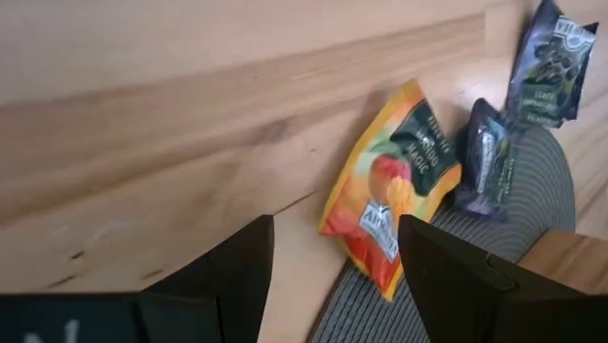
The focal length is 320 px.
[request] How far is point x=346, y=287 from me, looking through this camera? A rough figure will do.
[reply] Approx. 14 centimeters
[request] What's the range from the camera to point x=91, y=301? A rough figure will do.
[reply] Approx. 3 centimeters
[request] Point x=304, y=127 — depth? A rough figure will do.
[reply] Approx. 11 centimeters
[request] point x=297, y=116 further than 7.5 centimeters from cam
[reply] Yes
